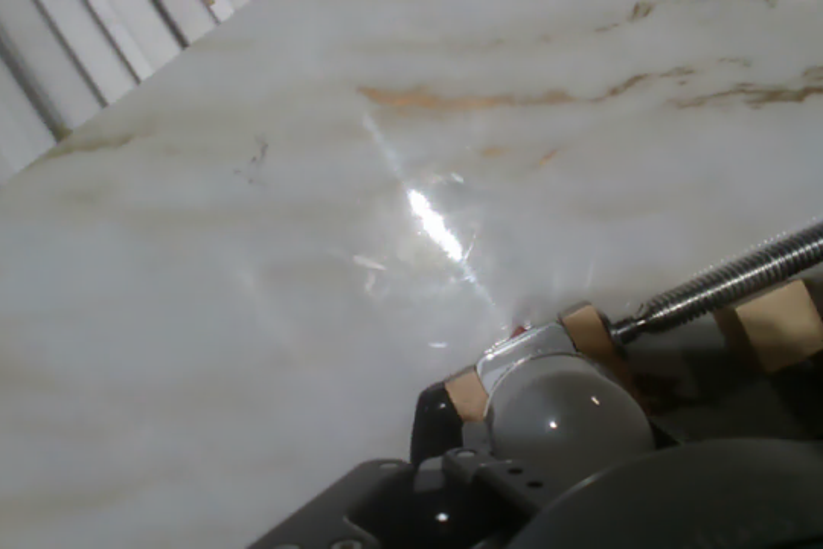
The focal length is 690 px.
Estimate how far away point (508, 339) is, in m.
0.311
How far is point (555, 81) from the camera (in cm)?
31.1
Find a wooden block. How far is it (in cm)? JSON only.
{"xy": [771, 328], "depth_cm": 27.8}
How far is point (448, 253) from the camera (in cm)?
31.3
